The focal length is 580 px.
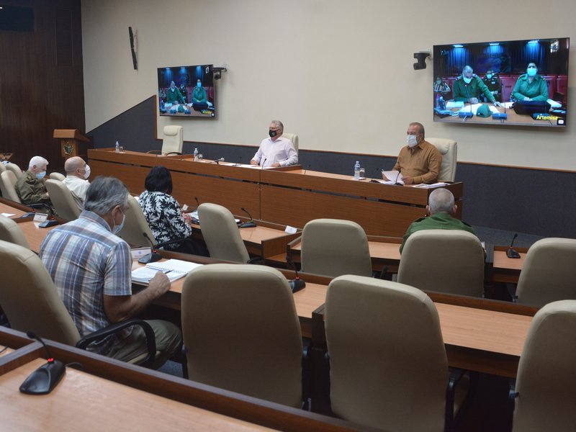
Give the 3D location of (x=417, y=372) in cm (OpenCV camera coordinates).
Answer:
(45, 54, 202)

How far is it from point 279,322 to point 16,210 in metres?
3.86

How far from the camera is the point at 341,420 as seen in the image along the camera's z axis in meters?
1.41

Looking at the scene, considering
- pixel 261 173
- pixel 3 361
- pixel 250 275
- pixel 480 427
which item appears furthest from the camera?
pixel 261 173

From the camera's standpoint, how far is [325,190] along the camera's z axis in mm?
6184

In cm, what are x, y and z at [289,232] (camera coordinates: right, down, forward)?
(1, 13, 447)

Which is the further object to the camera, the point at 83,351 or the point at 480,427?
the point at 480,427

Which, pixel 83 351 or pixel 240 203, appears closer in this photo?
pixel 83 351

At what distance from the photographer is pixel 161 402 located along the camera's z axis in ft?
5.20

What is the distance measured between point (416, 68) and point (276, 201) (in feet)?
8.88

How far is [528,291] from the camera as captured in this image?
3.04m

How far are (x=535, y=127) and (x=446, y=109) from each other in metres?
1.12

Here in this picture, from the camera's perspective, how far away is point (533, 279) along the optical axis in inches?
118

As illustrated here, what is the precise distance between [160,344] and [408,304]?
1337 mm

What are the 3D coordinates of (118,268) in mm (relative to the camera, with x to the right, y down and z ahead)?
(-714, 223, 2445)

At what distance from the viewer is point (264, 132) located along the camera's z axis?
984 cm

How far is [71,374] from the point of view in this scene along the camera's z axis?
5.74 feet

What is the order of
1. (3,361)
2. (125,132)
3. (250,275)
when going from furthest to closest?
(125,132) > (250,275) > (3,361)

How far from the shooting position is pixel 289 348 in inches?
88.4

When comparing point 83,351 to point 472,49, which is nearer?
point 83,351

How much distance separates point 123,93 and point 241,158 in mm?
3884

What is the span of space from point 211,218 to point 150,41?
8638 mm

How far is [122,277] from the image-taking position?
2.46 meters
